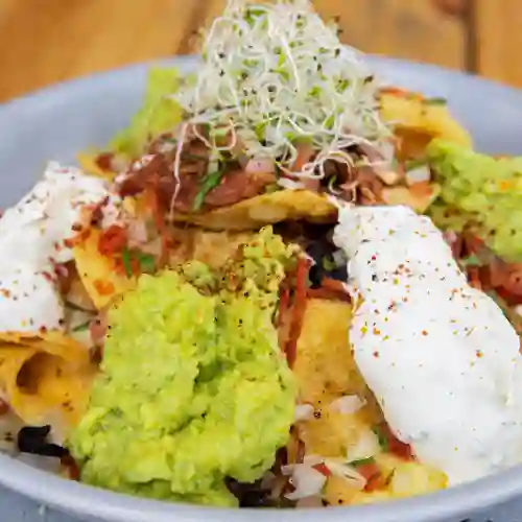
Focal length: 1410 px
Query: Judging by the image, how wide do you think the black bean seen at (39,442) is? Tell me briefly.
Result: Something like 0.3 inches.
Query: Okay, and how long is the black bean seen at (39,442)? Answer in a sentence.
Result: It's 0.6 inches long.
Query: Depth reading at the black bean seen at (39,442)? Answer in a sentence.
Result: It's 15.6 inches away.
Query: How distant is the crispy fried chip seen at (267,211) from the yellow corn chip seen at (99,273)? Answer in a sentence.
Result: The distance is about 2.1 inches.
